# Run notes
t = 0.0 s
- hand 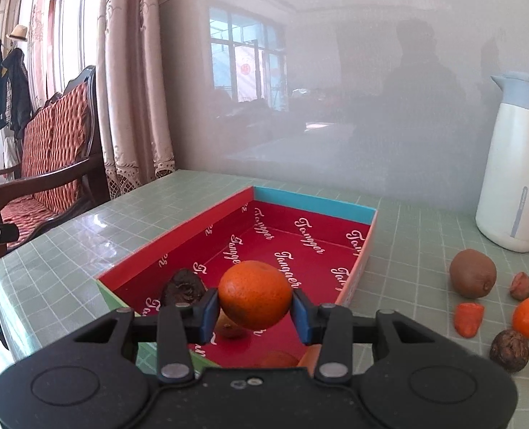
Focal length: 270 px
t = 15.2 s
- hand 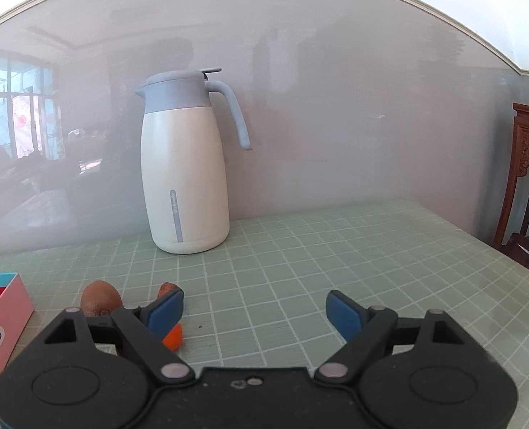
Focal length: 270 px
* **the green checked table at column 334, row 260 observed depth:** 14.0 inches
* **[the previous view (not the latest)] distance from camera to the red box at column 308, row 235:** 13.0 inches
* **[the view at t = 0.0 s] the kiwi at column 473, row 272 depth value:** 7.7 inches
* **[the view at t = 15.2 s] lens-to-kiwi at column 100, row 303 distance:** 8.5 inches
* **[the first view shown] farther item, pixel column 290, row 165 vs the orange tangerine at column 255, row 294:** pixel column 290, row 165
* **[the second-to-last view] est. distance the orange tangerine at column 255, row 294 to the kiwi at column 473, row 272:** 8.8 inches
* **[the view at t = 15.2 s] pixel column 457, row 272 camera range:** 11.9 inches
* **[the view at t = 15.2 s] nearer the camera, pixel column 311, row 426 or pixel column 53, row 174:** pixel column 311, row 426
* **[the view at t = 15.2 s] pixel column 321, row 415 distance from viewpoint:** 1.6 inches
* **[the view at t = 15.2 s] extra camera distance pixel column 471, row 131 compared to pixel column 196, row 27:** 9.1 inches
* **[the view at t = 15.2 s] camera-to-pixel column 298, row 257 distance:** 14.4 inches
